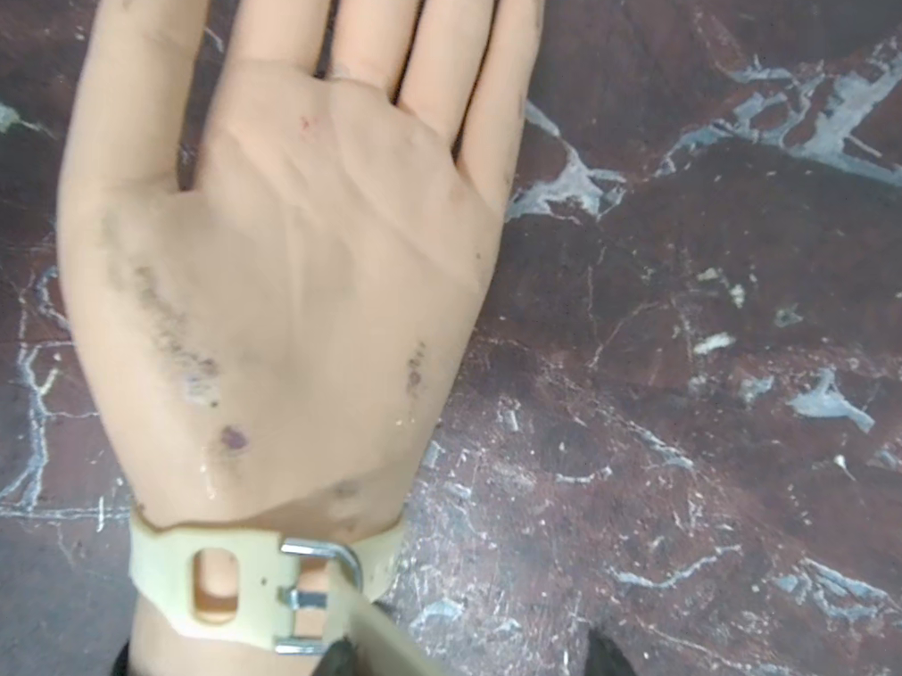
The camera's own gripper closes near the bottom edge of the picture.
Q: Looking at this photo, what's the depth of the metal buckle, in centimetres? Digits only.
A: 11.9
Q: The metal buckle sideways from the fingers: how far, in centimetres?
A: left: 3.2
